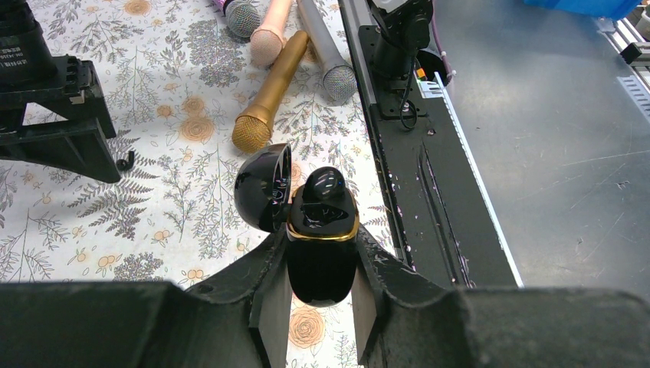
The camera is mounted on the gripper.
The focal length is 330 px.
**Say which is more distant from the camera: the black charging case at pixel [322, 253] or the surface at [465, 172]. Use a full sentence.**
Measured from the camera, the farther of the black charging case at pixel [322, 253] and the surface at [465, 172] is the surface at [465, 172].

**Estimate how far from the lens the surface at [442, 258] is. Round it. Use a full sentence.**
The range from the camera to the surface at [442, 258] is 39 cm.

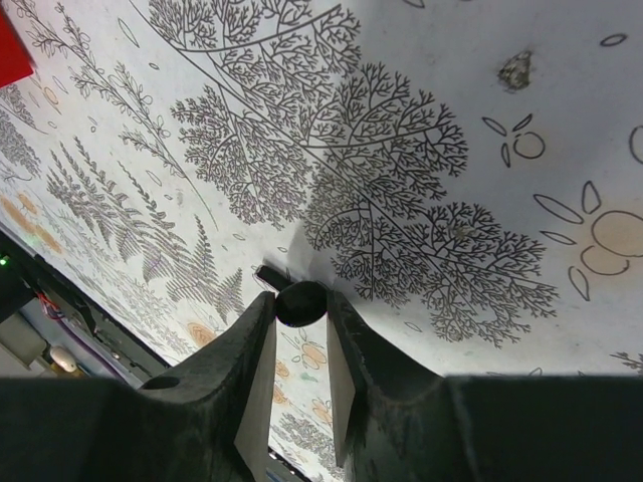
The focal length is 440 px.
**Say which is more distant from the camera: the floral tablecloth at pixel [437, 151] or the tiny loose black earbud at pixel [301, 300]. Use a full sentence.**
Measured from the camera, the farther of the floral tablecloth at pixel [437, 151] and the tiny loose black earbud at pixel [301, 300] is the tiny loose black earbud.

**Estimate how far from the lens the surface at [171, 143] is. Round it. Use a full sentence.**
The range from the camera to the surface at [171, 143] is 15 cm.

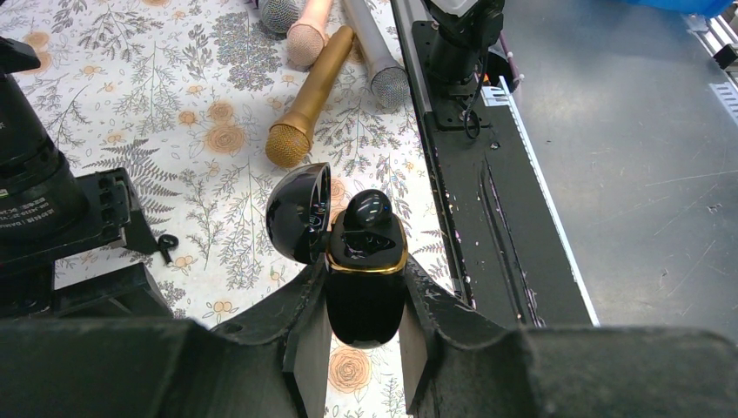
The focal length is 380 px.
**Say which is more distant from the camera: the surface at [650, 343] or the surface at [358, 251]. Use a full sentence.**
Measured from the camera, the farther of the surface at [650, 343] and the surface at [358, 251] is the surface at [358, 251].

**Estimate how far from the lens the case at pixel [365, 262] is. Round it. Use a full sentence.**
The range from the camera to the case at pixel [365, 262] is 11 cm.

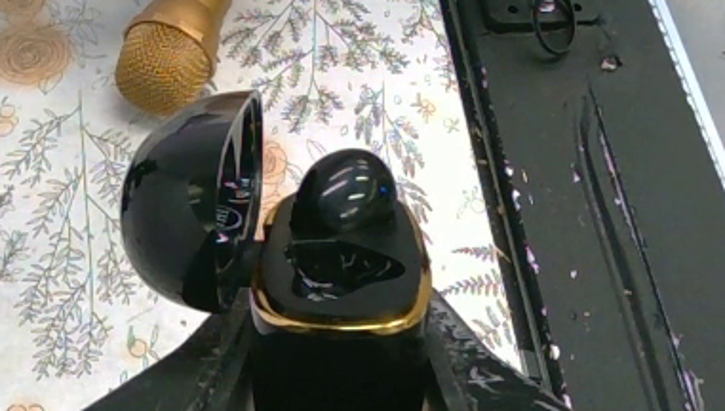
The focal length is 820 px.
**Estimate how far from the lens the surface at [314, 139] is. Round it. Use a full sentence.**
The range from the camera to the surface at [314, 139] is 44 cm.

